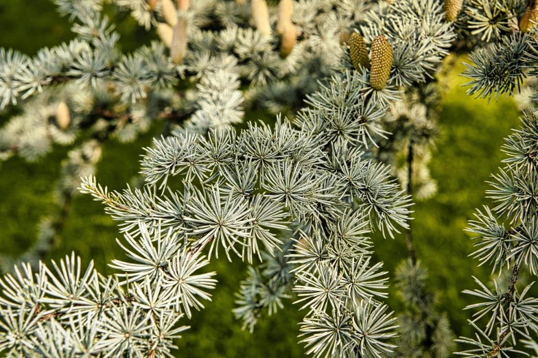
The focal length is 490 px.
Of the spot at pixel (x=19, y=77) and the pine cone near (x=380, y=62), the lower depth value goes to the pine cone near (x=380, y=62).
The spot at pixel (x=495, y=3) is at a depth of 38 centimetres.
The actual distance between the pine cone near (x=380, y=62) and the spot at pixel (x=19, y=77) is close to 33 centimetres.
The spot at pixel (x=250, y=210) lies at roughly 29 centimetres from the camera.
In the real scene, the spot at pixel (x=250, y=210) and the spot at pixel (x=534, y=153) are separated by 18 centimetres, point to point.
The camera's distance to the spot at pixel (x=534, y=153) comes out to 31 centimetres.
